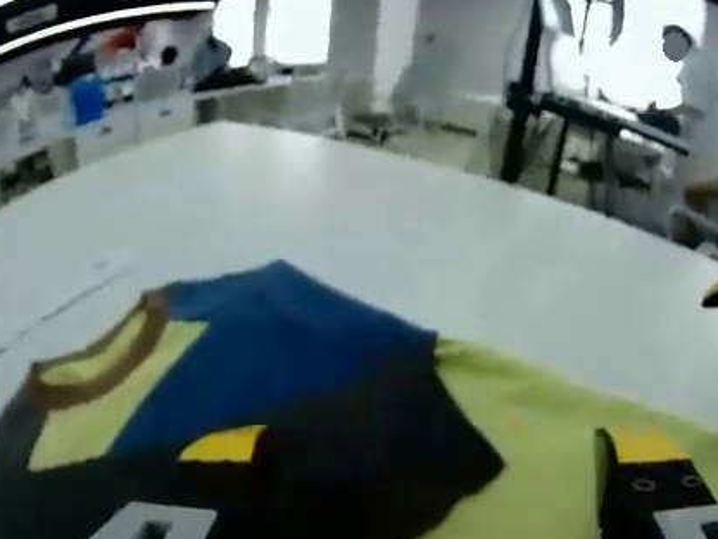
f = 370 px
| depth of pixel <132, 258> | 31.2 cm |
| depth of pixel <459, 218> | 38.2 cm |
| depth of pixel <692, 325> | 21.6 cm |
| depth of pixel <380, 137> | 326.9 cm |
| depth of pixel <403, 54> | 382.5 cm |
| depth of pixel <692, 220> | 94.1 cm |
